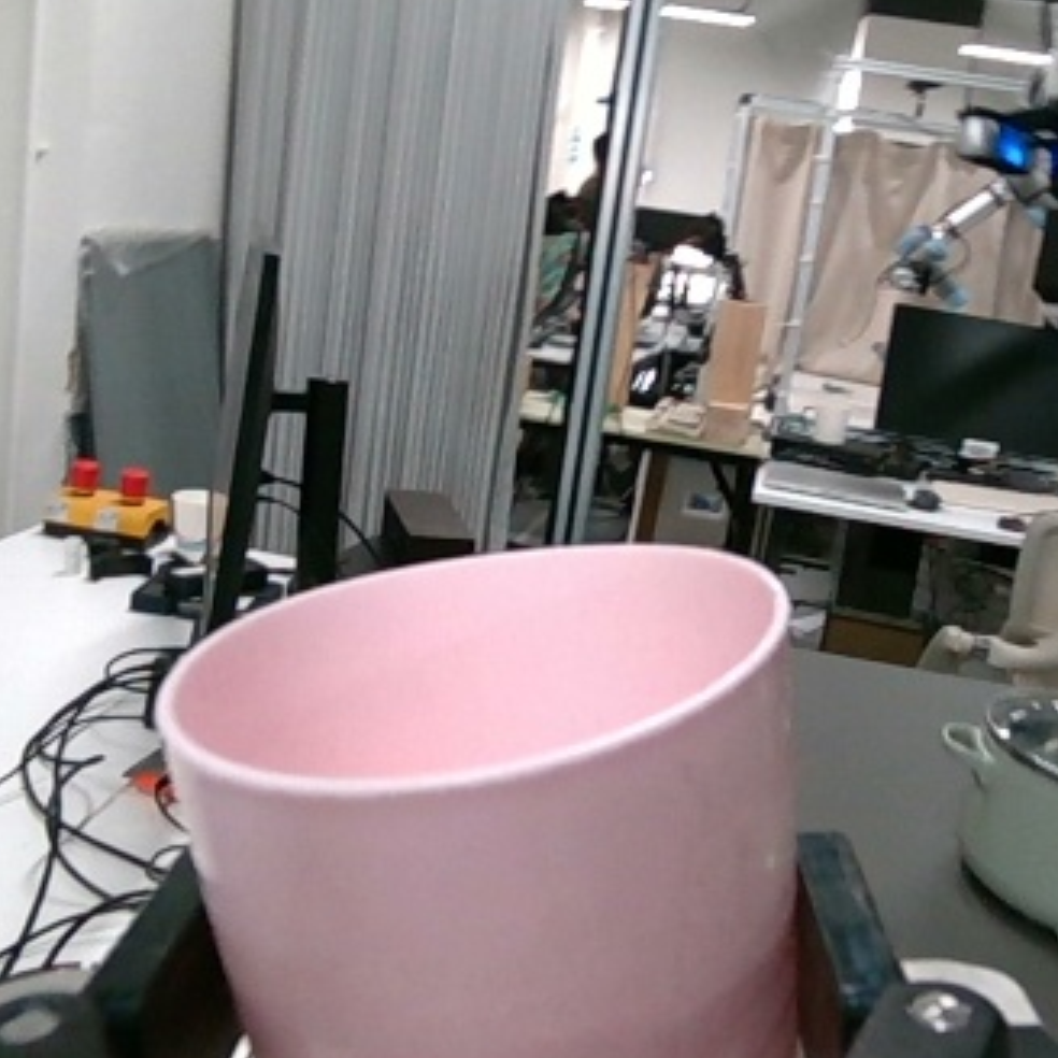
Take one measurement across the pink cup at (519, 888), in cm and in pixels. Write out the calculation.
Actual span ≈ 6.2 cm
Edge pixels: (203, 892), (793, 885)
Span in pixels = √((793 − 203)² + (892 − 885)²) = 590 px
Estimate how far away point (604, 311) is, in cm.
159.9
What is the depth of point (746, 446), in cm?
307.1
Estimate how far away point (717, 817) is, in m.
0.124
